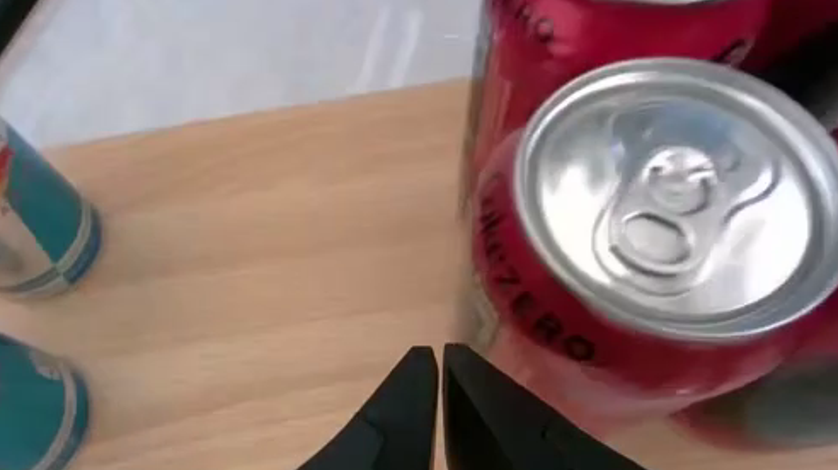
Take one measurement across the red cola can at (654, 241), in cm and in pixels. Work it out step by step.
True span ≈ 5.4 cm
Edges: (508, 141), (799, 340)
Span in pixels = √((799 − 508)² + (340 − 141)²) = 353 px
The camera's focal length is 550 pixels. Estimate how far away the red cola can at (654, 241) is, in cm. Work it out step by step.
Depth = focal length × true span ÷ span in pixels = 550 × 5.4 ÷ 353 = 8.4 cm
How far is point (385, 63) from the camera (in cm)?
32.1
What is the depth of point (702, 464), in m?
0.180
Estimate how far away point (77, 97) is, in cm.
32.9
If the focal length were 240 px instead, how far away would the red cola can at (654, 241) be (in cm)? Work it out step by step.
Depth = focal length × true span ÷ span in pixels = 240 × 5.4 ÷ 353 = 3.7 cm
